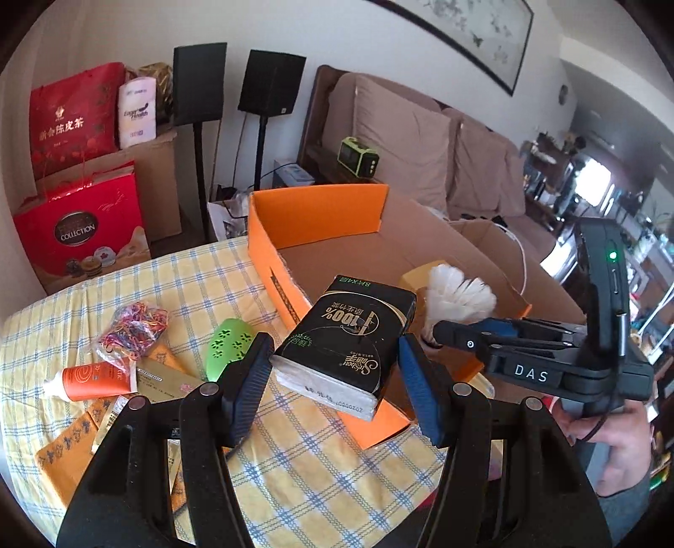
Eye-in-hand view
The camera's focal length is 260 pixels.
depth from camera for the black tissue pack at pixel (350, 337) 11.3 cm
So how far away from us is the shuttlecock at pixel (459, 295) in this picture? 21.0 cm
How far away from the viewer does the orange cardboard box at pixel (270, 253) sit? 24.5 cm
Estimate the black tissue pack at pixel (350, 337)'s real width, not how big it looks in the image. 4.7 cm
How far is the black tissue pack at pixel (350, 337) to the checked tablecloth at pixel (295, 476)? 15.1 cm
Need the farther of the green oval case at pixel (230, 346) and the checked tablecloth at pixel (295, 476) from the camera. The green oval case
